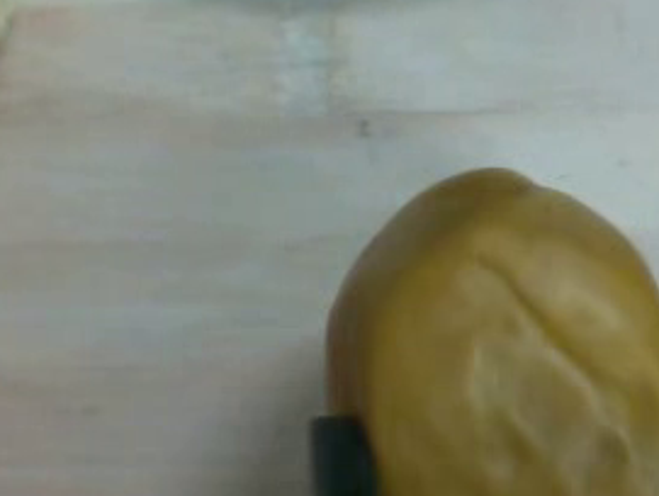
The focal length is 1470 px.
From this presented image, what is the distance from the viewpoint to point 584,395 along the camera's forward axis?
17.1cm

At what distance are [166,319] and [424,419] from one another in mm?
107

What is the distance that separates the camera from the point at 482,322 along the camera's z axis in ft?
0.575

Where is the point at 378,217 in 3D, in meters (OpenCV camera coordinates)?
(0.009, -0.006, 0.271)

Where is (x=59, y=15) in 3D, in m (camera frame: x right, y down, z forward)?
(-0.052, -0.045, 0.282)

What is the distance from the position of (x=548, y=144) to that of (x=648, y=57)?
0.025 metres

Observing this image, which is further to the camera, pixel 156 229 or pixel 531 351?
pixel 156 229

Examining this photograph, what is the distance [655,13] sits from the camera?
277 mm

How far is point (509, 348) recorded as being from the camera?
6.83 inches

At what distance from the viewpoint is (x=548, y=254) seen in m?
0.180

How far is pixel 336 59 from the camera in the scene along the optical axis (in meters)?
0.278

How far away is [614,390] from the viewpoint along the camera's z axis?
0.565ft

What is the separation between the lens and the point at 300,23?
11.01 inches

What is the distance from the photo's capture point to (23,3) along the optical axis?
0.283 meters

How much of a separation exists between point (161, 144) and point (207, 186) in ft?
0.040

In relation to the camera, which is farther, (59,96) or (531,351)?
(59,96)

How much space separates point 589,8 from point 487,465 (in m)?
0.134

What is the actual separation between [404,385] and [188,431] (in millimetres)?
99

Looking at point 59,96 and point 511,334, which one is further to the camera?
point 59,96

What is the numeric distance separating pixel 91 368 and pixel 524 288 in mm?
114

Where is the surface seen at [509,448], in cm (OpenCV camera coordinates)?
(2.0, 2.3, 16.8)
